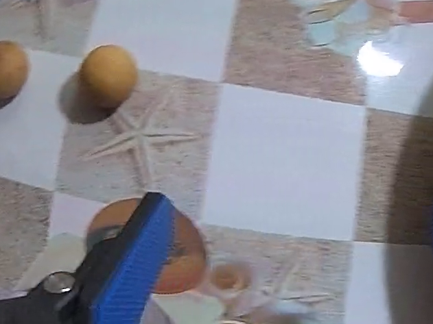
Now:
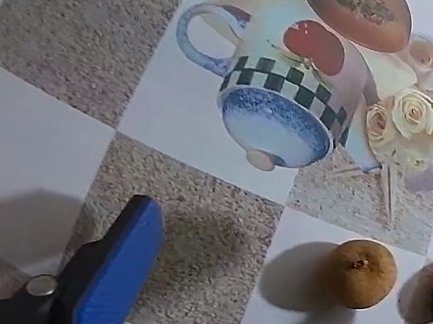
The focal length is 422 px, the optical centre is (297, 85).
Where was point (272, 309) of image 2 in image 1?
out of view
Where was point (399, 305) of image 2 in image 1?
[60, 103]
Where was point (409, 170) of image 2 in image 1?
out of view
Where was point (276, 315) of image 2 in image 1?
out of view
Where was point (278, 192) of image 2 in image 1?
out of view
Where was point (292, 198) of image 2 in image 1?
out of view
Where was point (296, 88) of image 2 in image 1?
out of view
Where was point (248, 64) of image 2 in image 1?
out of view
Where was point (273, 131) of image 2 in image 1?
out of view
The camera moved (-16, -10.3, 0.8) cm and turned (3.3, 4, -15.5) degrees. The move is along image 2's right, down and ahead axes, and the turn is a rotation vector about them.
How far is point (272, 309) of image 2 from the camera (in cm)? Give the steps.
Same point in image 1: out of view, so can't triangulate
Depth ~ 13.8 cm
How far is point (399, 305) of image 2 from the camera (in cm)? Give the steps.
Same point in image 1: (60, 103)
Lens distortion: too large to triangulate
Depth ~ 15.3 cm
